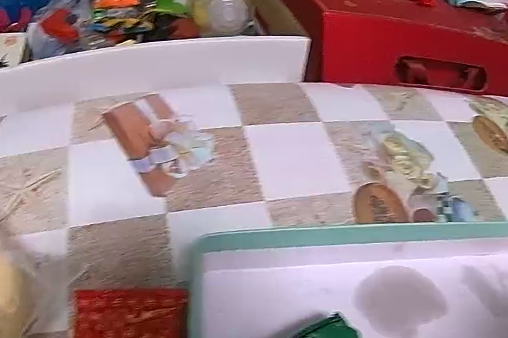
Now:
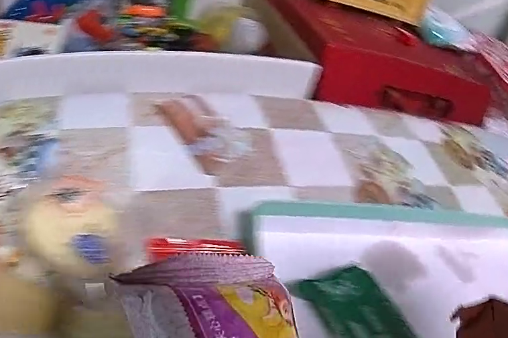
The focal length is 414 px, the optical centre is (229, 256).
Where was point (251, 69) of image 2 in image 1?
[226, 54]
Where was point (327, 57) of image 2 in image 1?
[325, 29]
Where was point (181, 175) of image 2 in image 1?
[125, 201]
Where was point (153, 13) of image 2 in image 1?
[128, 3]
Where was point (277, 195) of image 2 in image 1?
[246, 215]
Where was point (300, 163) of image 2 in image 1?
[278, 168]
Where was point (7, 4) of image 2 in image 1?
out of view
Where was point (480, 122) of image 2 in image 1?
out of view
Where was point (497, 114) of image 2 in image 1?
out of view
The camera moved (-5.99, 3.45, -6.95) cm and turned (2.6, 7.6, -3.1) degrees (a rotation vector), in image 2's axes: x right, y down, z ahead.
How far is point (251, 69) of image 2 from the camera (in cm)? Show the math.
In image 1: (226, 54)
Lens distortion: too large to triangulate
Depth by eye ≈ 39.1 cm
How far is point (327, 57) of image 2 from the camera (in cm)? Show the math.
In image 1: (325, 29)
Lens distortion: too large to triangulate
Depth by eye ≈ 45.1 cm
